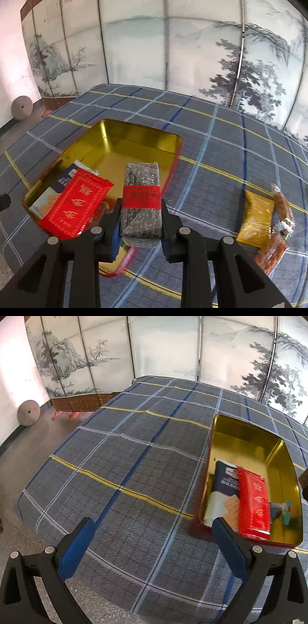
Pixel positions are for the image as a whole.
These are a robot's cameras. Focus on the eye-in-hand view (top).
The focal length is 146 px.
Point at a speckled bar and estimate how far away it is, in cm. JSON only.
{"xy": [141, 197], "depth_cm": 9.9}
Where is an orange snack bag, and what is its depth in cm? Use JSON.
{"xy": [256, 219], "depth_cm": 16.0}
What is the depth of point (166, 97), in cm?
48.8
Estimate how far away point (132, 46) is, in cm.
80.6
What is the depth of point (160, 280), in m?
0.138
